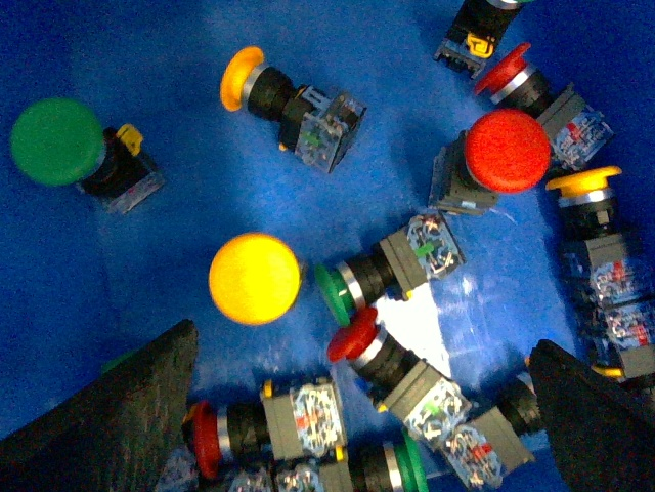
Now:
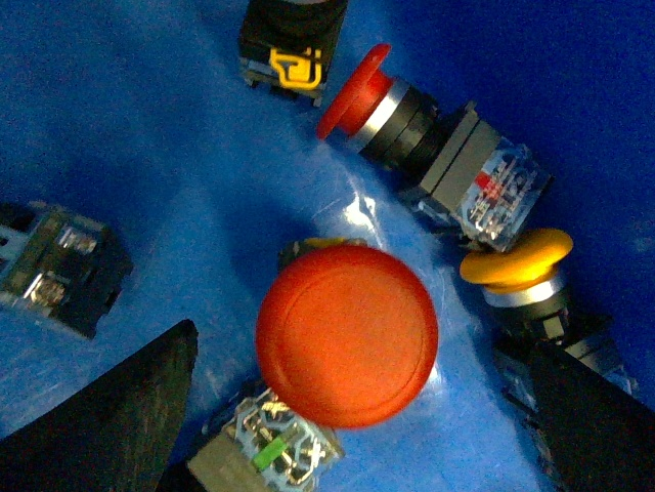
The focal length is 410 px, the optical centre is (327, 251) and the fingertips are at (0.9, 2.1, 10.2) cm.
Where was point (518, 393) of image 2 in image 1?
[572, 268]
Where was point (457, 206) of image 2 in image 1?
[554, 138]
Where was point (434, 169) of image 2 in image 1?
[542, 116]
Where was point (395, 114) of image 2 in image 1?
[525, 82]
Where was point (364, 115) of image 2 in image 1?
[507, 80]
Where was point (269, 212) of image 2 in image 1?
[431, 132]
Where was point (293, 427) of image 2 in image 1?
[439, 240]
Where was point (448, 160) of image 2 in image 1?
[552, 112]
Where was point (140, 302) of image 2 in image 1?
[352, 166]
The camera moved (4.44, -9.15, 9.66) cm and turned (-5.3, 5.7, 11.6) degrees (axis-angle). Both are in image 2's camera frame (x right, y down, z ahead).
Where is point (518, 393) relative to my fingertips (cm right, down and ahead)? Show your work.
Same point in image 1: (572, 268)
Lens distortion: small
With the camera's turn undone = (572, 268) rotated by (5.3, -5.7, -11.6) degrees = (516, 187)
Disparity in y = 187 - 393 = -206 px
Pixels from centre = 187 - 251 = -64 px
Depth = (focal length * move down - pixels from centre * move ahead) / disparity = (410 * (-9.15) - (-64) * 9.66) / (-206) = (-3751.5 - (-618.24)) / (-206) = -3133.26 / (-206) = 15.2 cm
Right of the camera = (x - centre x) * depth / focal length = (518 - 327) * 15.2 / 410 = 7.1 cm
Down from the camera = (y - centre y) * depth / focal length = (393 - 251) * 15.2 / 410 = 5.3 cm
Offset = (right, down, depth) - fingertips = (7.1, 5.3, 15.2) - (0.9, 2.1, 10.2) = (6.2, 3.2, 5.0) cm
Is that point where the fingertips would close? no
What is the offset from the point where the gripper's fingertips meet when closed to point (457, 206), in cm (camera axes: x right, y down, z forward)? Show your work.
Same point in image 1: (554, 138)
Lens distortion: small
With the camera's turn undone = (554, 138) rotated by (5.3, -5.7, -11.6) degrees = (480, 63)
Disparity in y = 63 - 206 = -143 px
Pixels from centre = 63 - 251 = -188 px
Depth = (focal length * move down - pixels from centre * move ahead) / disparity = (410 * (-9.15) - (-188) * 9.66) / (-143) = (-3751.5 - (-1816.08)) / (-143) = -1935.42 / (-143) = 13.5 cm
Right of the camera = (x - centre x) * depth / focal length = (457 - 327) * 13.5 / 410 = 4.3 cm
Down from the camera = (y - centre y) * depth / focal length = (206 - 251) * 13.5 / 410 = -1.5 cm
Offset = (right, down, depth) - fingertips = (4.3, -1.5, 13.5) - (0.9, 2.1, 10.2) = (3.4, -3.6, 3.3) cm
Is that point where the fingertips would close? no
